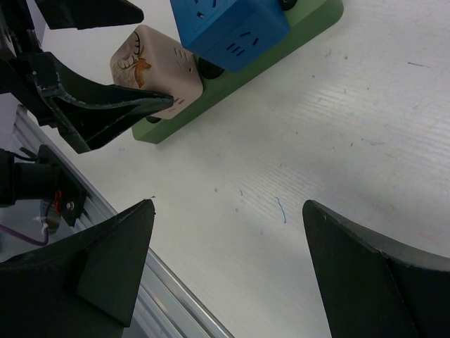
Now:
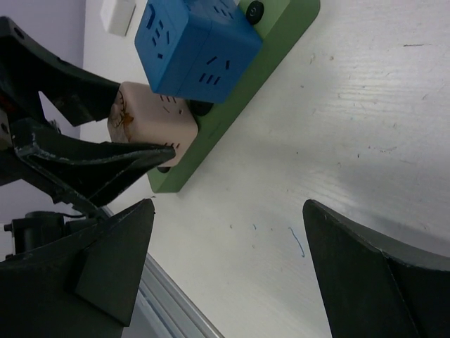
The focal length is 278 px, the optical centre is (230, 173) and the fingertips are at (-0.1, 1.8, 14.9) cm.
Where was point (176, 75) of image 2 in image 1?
[210, 39]
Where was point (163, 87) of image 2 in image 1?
[194, 46]
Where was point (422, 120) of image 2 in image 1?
[409, 125]
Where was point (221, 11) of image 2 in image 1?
out of view
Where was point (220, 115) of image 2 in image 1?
[226, 82]
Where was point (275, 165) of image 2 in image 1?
[273, 140]
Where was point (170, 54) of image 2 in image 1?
[214, 18]
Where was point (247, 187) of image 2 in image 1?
[240, 155]
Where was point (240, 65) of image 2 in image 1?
[265, 44]
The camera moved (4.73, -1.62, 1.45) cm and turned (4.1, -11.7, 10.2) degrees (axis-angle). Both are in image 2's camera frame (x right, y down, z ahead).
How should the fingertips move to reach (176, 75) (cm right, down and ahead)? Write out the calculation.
Match in image 1: (210, 39)
Lens distortion: small
Without the rotation = (210, 39) rotated by (-4.1, 11.7, -10.2) degrees = (245, 63)
Parallax in x = 245 - 176 = 69 px
Pixels from centre = 245 - 230 = 15 px
Depth = (focal length · move right - pixels from centre · move ahead) / parallax = (278 · 4.73 - 15 · 1.45) / 69 = (1314.94 - 21.75) / 69 = 1293.19 / 69 = 18.7 cm
Right of the camera = (x - centre x) · depth / focal length = (176 - 230) · 18.7 / 278 = -3.6 cm
Down from the camera = (y - centre y) · depth / focal length = (75 - 173) · 18.7 / 278 = -6.6 cm
Offset = (right, down, depth) - fingertips = (-3.6, -6.6, 18.7) - (-0.1, 1.8, 14.9) = (-3.5, -8.4, 3.8) cm
Is that point where the fingertips would close? no
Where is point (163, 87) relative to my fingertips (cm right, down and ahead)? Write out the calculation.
Match in image 1: (194, 46)
Lens distortion: small
Without the rotation = (194, 46) rotated by (-4.1, 11.7, -10.2) degrees = (232, 74)
Parallax in x = 232 - 163 = 69 px
Pixels from centre = 232 - 230 = 2 px
Depth = (focal length · move right - pixels from centre · move ahead) / parallax = (278 · 4.73 - 2 · 1.45) / 69 = (1314.94 - 2.9) / 69 = 1312.04 / 69 = 19.0 cm
Right of the camera = (x - centre x) · depth / focal length = (163 - 230) · 19.0 / 278 = -4.6 cm
Down from the camera = (y - centre y) · depth / focal length = (87 - 173) · 19.0 / 278 = -5.9 cm
Offset = (right, down, depth) - fingertips = (-4.6, -5.9, 19.0) - (-0.1, 1.8, 14.9) = (-4.5, -7.7, 4.1) cm
Is that point where the fingertips would close? no
